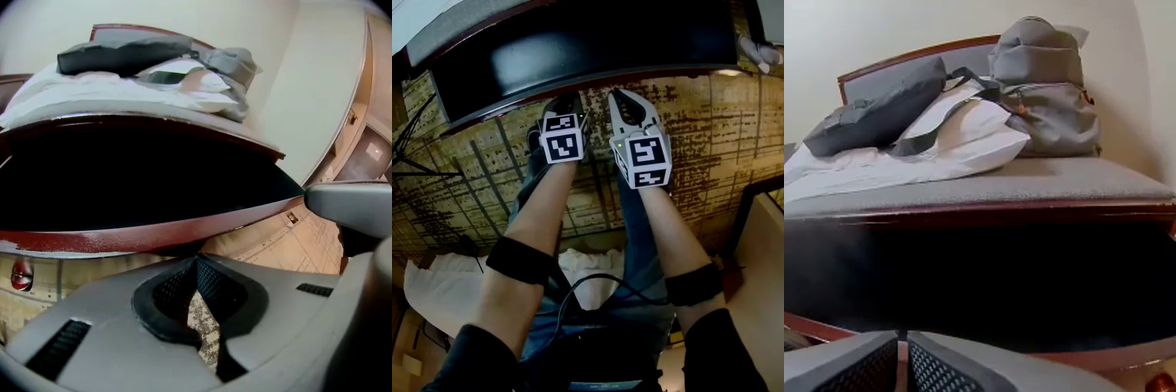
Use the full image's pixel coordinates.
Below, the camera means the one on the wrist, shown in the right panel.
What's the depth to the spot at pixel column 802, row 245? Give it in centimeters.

Estimated at 30.7 cm.

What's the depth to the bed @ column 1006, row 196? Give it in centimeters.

Estimated at 32.0 cm.

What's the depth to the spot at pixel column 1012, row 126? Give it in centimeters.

Estimated at 56.5 cm.

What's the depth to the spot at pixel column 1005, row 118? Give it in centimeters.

Estimated at 38.1 cm.

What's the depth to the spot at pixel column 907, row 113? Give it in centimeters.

Estimated at 48.5 cm.

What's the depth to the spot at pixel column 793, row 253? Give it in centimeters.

Estimated at 31.2 cm.

